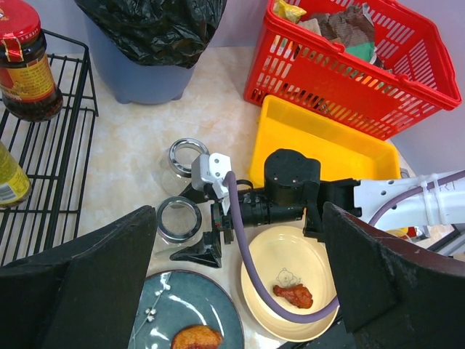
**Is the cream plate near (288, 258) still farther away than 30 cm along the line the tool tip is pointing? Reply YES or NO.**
NO

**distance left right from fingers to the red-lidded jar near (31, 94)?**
left: 24.4 cm

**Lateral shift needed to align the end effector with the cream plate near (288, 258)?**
right: 9.8 cm

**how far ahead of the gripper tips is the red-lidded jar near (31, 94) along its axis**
20.1 cm

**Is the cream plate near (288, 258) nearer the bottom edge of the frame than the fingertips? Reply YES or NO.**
YES

